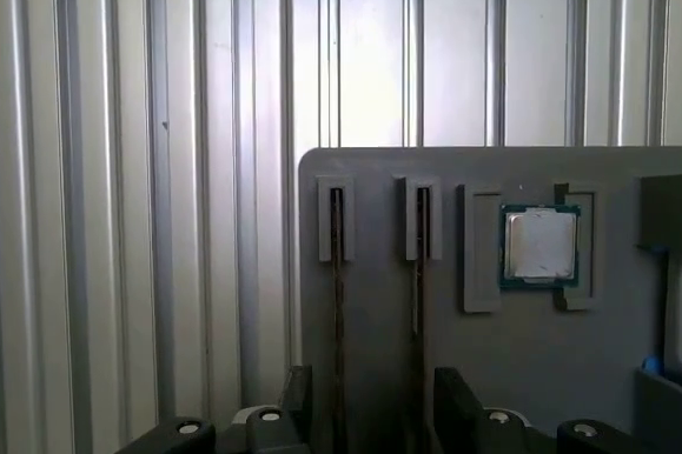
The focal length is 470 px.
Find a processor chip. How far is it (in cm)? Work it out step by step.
Pixel: (541, 252)
Edges: (540, 206), (540, 287)
Span in pixels = 287 - 206 = 81 px
Real span ≈ 3.6 cm
Depth = focal length * real span / span in pixels = 470 * 3.6 / 81 = 20.9 cm
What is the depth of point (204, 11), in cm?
21.4
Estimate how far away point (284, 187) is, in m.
0.218
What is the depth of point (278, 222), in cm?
21.9
